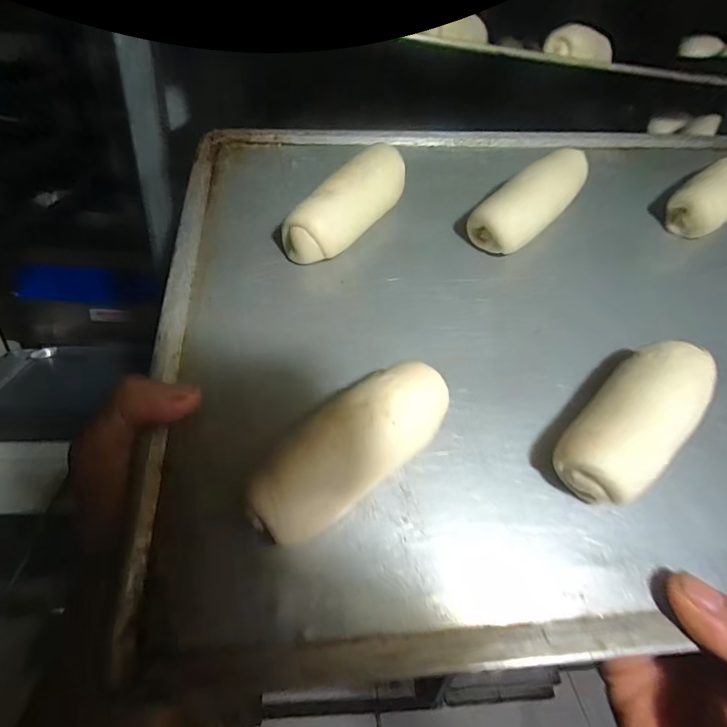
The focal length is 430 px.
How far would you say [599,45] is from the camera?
374 millimetres

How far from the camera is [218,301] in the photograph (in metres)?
0.241

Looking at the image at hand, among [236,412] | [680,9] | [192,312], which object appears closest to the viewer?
[236,412]

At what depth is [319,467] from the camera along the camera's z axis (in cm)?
16.1

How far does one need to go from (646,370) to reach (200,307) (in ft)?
0.745

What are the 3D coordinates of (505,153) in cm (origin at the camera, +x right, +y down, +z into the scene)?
(10.8, -16.0, 32.5)

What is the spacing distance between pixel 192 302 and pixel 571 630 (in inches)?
9.21

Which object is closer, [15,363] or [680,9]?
[680,9]

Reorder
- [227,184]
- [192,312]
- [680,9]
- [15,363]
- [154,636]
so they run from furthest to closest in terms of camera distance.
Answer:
[15,363] > [680,9] > [227,184] > [192,312] > [154,636]

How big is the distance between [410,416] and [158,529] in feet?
0.374

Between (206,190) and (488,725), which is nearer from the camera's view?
(206,190)

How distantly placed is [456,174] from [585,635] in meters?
0.296

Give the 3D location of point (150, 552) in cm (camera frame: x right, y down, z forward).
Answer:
(-8.6, 7.6, 17.2)

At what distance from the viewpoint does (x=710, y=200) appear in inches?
10.64

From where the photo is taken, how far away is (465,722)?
1110 mm

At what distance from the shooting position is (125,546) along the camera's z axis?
17.3 centimetres

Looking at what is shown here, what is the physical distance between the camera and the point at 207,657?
15.5 centimetres

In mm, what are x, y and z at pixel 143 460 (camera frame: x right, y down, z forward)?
(-97, 43, 189)

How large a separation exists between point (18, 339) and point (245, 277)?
113.4 cm

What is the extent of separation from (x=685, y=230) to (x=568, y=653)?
269 mm

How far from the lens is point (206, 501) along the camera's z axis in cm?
18.0

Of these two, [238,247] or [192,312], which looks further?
[238,247]

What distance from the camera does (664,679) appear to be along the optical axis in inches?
7.19
